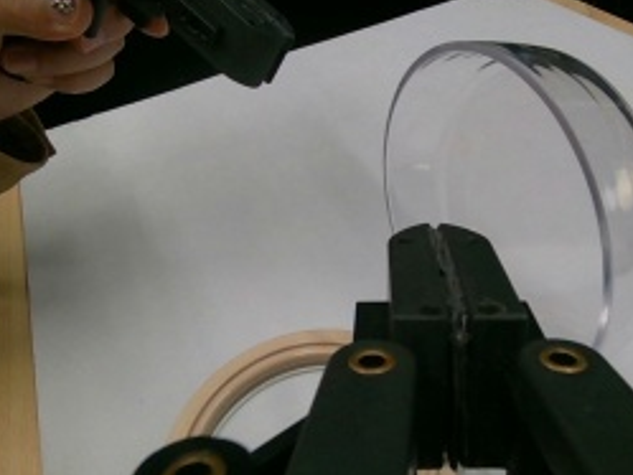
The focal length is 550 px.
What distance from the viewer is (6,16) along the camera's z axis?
21.8 centimetres

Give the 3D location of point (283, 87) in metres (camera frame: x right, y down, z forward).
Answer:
(-0.027, -0.129, 0.479)

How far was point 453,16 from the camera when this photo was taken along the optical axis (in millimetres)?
531

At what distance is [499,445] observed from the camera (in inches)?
2.98

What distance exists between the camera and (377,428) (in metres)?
0.06

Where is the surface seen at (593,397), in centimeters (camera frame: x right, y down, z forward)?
(3.2, 1.9, 6.0)

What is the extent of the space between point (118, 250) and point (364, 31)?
32.1cm

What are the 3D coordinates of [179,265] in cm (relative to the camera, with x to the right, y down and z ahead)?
(-8.1, 1.7, 34.5)

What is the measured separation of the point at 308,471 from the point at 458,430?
30 mm

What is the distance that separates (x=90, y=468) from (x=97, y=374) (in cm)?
5.1

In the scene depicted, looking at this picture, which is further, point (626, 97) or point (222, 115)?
point (222, 115)

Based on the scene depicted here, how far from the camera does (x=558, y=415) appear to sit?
0.191 feet

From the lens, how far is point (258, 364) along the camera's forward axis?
0.544 feet

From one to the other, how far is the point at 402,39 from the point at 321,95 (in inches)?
4.53

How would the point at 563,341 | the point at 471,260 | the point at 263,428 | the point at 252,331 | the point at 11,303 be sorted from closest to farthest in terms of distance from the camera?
the point at 563,341, the point at 471,260, the point at 263,428, the point at 252,331, the point at 11,303

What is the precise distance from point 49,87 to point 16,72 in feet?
0.06

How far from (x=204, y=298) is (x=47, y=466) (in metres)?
0.11

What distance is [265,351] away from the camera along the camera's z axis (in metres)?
0.17

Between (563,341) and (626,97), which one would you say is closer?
(563,341)

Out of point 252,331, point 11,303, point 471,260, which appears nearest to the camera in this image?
point 471,260

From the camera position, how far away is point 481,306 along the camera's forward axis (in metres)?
0.08

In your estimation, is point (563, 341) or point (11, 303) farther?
point (11, 303)

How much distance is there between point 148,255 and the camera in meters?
0.36
